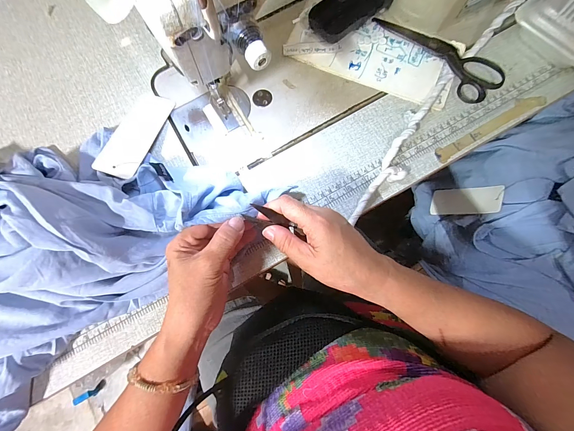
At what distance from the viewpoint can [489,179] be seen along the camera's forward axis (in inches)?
18.68

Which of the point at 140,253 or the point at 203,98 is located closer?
the point at 140,253

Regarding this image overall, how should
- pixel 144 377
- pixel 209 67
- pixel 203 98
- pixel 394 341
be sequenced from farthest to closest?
pixel 203 98
pixel 394 341
pixel 209 67
pixel 144 377

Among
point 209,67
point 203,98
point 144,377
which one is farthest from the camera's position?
point 203,98

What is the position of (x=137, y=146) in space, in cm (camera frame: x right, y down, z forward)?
(-17.8, -8.2, 32.8)

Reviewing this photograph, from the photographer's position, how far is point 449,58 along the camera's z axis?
0.36m

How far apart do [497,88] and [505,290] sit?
1.030ft

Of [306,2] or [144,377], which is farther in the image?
[306,2]

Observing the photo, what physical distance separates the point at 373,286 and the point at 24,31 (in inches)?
21.88

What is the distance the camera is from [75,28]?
1.236 feet

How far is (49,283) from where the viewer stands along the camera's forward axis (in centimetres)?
25.7

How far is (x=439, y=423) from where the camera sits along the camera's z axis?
20.1 centimetres

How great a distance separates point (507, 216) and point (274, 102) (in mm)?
398

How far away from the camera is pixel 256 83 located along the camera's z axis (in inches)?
14.17

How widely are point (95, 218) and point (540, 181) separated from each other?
0.58 metres

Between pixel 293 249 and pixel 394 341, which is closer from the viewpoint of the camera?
pixel 293 249

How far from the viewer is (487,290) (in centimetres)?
48.3

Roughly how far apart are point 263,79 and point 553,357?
0.41 m

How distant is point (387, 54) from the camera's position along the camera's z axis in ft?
1.20

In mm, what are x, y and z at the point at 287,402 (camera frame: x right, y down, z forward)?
(0, 194, 290)

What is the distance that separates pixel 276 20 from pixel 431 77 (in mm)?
216

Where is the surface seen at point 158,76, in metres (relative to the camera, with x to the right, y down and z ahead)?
(-0.168, -0.181, 0.362)

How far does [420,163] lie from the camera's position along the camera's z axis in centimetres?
33.7
